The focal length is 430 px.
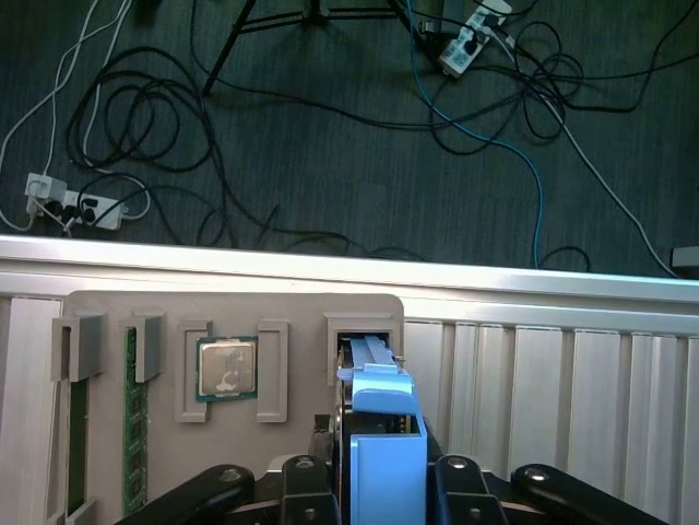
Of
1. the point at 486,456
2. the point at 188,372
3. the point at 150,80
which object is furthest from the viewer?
the point at 150,80

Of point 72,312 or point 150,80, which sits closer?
point 72,312

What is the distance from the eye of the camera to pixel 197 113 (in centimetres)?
111.5

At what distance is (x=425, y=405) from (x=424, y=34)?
1.091 meters

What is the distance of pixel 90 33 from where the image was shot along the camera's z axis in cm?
111.5

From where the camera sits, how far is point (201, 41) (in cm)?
112.3

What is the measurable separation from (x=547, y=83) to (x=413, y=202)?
19.40 inches

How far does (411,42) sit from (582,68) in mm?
473

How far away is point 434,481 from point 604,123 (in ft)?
4.347

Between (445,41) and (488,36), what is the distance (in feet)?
0.389

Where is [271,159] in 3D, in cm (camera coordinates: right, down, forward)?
(-20.3, -28.3, 111.9)

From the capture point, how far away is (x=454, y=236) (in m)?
1.139

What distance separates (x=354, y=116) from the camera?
3.719ft

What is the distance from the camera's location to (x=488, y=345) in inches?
11.06

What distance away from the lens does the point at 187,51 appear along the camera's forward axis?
112.1cm

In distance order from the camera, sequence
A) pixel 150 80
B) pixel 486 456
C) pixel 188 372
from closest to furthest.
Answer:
pixel 188 372, pixel 486 456, pixel 150 80

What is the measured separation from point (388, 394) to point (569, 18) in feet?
4.534

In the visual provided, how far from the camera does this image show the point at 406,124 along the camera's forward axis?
1.140m

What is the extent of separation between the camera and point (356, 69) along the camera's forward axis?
1.136 meters

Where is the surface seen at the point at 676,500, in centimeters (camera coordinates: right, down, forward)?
(21.7, 15.4, 28.5)

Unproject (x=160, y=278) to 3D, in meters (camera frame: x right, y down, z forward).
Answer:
(-0.120, 0.006, 0.273)

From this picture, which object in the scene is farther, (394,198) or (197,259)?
(394,198)
